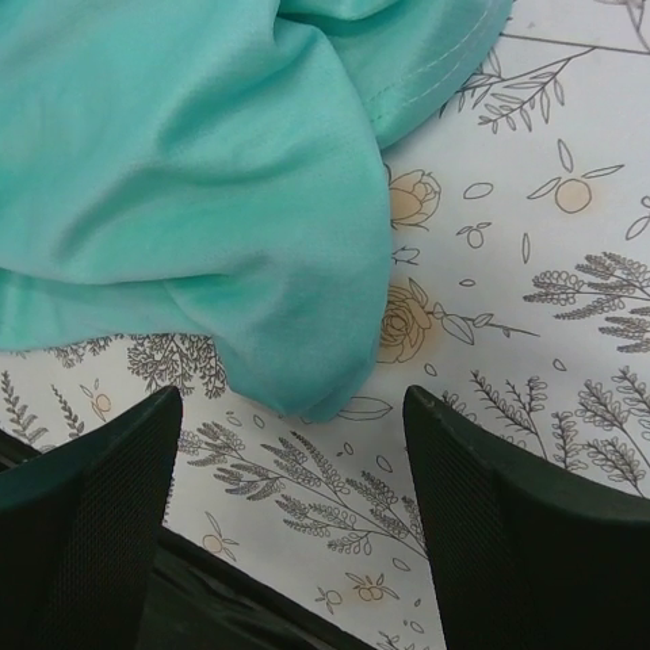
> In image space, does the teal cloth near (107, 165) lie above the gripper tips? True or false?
True.
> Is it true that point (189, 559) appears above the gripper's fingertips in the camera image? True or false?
False.
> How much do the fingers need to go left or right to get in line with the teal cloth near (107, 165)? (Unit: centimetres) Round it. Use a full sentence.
Laterally, the teal cloth near (107, 165) lies away from the gripper tips by 5 cm to the left.
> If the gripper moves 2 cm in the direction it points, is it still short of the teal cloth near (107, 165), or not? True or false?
True
